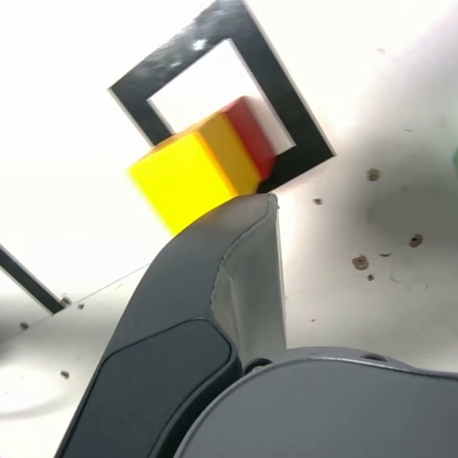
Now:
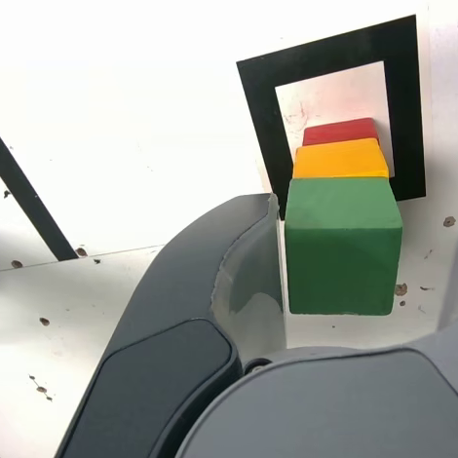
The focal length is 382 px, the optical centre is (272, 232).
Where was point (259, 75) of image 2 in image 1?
[133, 92]
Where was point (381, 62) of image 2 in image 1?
[228, 40]
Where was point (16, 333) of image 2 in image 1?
[48, 392]
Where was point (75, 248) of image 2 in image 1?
[60, 300]
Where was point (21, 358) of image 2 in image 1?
[61, 414]
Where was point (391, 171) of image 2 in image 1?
[287, 143]
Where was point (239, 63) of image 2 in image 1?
[113, 88]
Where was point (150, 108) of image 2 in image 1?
[63, 154]
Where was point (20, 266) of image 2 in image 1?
[27, 327]
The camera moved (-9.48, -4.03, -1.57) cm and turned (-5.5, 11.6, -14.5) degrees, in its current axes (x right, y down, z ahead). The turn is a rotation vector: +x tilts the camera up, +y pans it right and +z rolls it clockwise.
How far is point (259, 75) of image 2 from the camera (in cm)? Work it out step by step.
Match in image 1: (133, 92)
Lens distortion: small
Without the rotation = (133, 92) rotated by (5.5, -11.6, 14.5) degrees = (81, -13)
Disparity in x = 81 - 259 = -178 px
Pixels from centre = 81 - 272 = -191 px
Depth = (focal length * move right - pixels from centre * move ahead) / disparity = (382 * (-9.48) - (-191) * (-1.57)) / (-178) = (-3621.36 - 299.87) / (-178) = -3921.23 / (-178) = 22.0 cm
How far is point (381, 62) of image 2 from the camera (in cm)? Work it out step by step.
Match in image 1: (228, 40)
Lens distortion: small
Without the rotation = (228, 40) rotated by (5.5, -11.6, 14.5) degrees = (203, -31)
Disparity in x = 203 - 381 = -178 px
Pixels from centre = 203 - 272 = -69 px
Depth = (focal length * move right - pixels from centre * move ahead) / disparity = (382 * (-9.48) - (-69) * (-1.57)) / (-178) = (-3621.36 - 108.33) / (-178) = -3729.69 / (-178) = 21.0 cm
